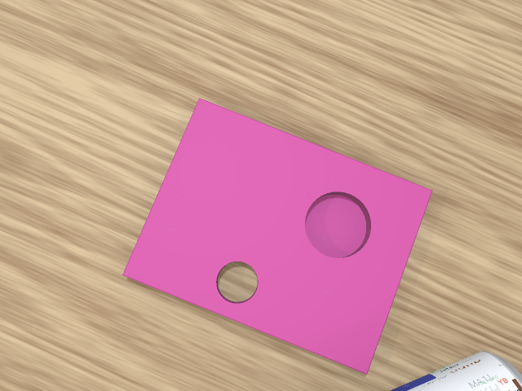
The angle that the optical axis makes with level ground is 82 degrees.
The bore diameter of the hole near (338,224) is 1.3 inches.
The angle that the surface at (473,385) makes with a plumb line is 37 degrees.
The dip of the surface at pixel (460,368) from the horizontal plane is 82 degrees.
